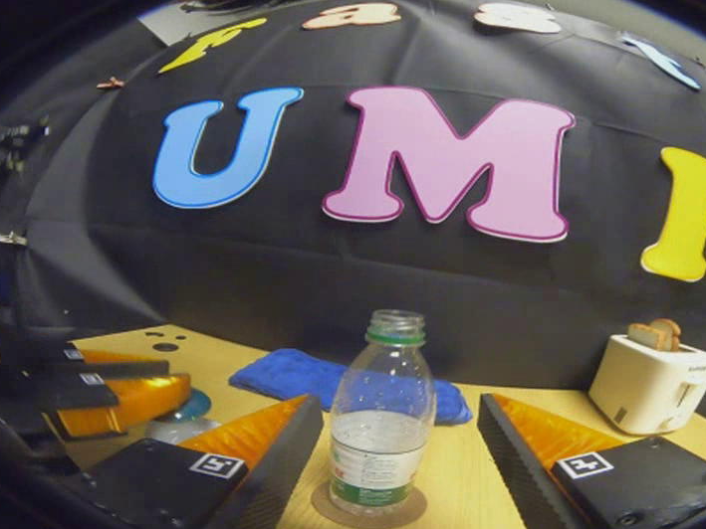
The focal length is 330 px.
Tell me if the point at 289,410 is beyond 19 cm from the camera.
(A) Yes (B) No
B
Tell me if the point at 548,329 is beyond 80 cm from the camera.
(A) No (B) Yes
A
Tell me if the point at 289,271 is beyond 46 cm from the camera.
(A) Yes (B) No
A
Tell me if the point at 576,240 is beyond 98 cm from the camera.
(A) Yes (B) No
B
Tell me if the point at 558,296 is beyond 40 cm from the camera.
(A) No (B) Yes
B
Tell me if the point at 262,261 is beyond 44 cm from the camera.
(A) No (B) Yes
B
